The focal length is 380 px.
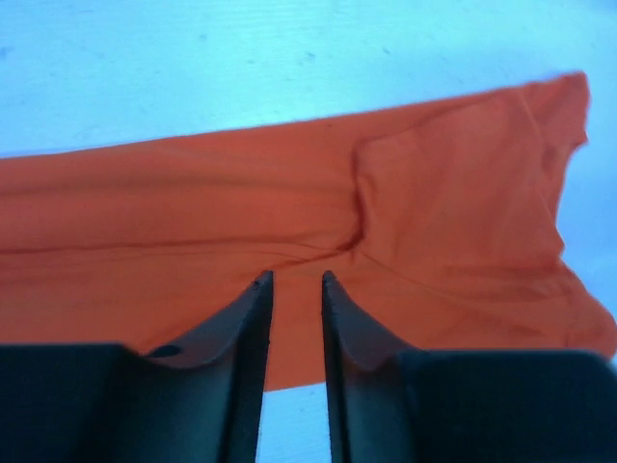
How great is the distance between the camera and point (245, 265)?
0.273 m

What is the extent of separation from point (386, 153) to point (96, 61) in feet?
0.686

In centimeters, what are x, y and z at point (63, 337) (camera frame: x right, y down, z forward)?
(-17.0, 6.9, 25.1)

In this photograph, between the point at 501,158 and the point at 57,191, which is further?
the point at 501,158

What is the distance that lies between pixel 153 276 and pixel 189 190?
6.5 centimetres

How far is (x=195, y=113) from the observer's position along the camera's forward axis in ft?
0.849

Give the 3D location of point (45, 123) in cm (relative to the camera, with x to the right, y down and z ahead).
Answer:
(-17.2, -7.1, 23.8)

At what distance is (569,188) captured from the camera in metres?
0.342

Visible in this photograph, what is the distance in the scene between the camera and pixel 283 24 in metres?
0.267

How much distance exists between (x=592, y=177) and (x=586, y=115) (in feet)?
0.186

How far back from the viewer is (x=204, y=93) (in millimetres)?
259

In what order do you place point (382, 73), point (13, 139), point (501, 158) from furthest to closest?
point (501, 158)
point (382, 73)
point (13, 139)

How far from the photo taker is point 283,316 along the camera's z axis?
283 mm

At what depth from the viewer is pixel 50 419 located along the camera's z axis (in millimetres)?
32

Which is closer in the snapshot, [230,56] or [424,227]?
[230,56]

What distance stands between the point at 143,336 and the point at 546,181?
353 millimetres

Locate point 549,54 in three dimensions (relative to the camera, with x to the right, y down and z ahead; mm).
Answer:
(204, -157, 323)

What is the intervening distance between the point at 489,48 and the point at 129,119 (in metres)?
0.286

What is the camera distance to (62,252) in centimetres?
24.5

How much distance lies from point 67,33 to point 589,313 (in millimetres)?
467

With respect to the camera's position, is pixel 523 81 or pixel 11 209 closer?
pixel 11 209

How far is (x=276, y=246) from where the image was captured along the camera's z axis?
277 mm

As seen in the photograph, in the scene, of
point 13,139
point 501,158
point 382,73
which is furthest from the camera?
point 501,158
